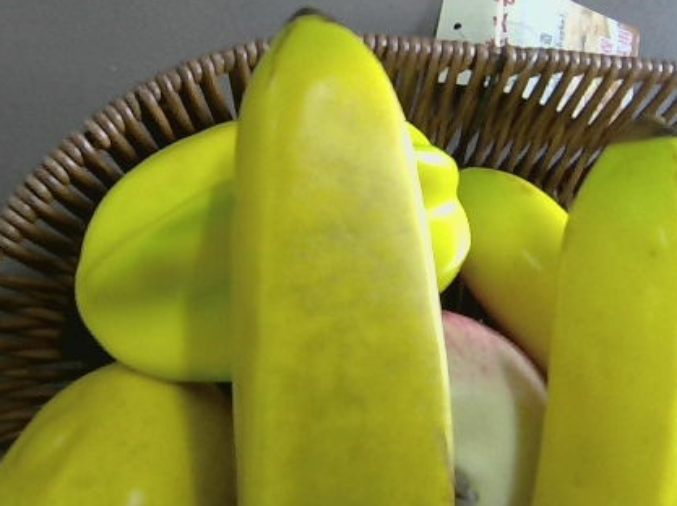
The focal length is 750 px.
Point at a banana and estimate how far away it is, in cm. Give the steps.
Pixel: (340, 360)
Edges: (235, 309), (439, 304)
Size in pixels = √((439 − 235)² + (309 − 304)²) = 204 px
True size ≈ 3.7 cm
Depth = focal length × true size ÷ size in pixels = 750 × 3.7 ÷ 204 = 13.6 cm
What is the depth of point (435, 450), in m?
0.131
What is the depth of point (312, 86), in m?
0.140
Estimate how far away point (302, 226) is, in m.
0.134
